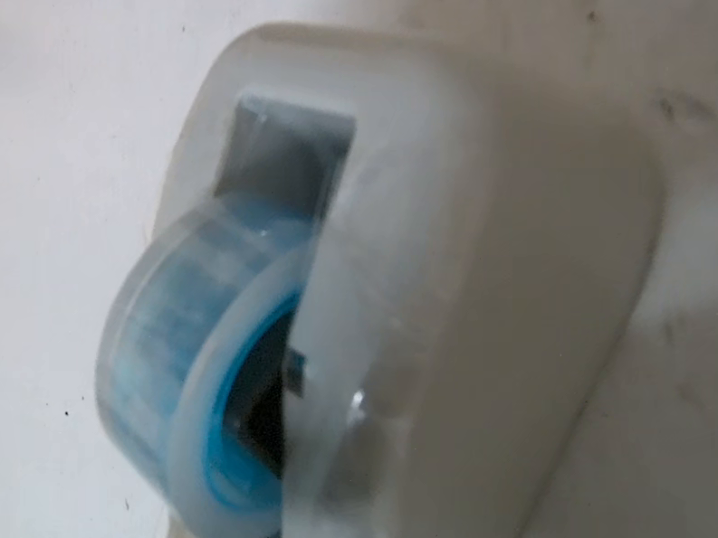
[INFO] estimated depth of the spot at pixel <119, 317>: 80 millimeters
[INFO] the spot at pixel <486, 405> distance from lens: 83 millimeters
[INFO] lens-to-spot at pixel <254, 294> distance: 74 millimeters
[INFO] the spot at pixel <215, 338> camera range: 72 millimeters
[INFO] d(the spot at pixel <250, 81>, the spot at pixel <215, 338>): 37 millimeters
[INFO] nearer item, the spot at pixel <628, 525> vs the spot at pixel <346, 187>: the spot at pixel <346, 187>
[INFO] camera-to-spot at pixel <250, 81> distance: 87 millimeters
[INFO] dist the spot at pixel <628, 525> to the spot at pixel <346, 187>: 64 millimeters
